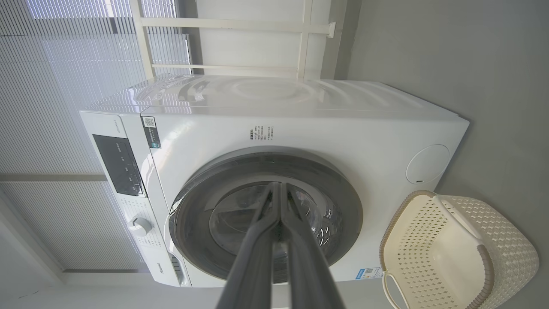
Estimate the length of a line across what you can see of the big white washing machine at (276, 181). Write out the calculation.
True span ≈ 76.6 cm
Edge pixels: (109, 181), (438, 181)
Span in pixels = 438 - 109 = 329 px
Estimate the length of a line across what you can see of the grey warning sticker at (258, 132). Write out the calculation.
True span ≈ 4.6 cm
Edge pixels: (249, 132), (273, 132)
Span in pixels = 273 - 249 = 24 px
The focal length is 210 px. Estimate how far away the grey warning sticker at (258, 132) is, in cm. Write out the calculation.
Distance from the camera = focal length * true span / span in pixels = 210 * 4.6 / 24 = 40.2 cm
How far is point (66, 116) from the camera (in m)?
1.166
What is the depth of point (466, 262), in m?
0.447
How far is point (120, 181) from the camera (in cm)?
46.1
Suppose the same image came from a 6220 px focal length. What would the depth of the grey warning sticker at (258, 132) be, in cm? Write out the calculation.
Distance from the camera = focal length * true span / span in pixels = 6220 * 4.6 / 24 = 1192.2 cm
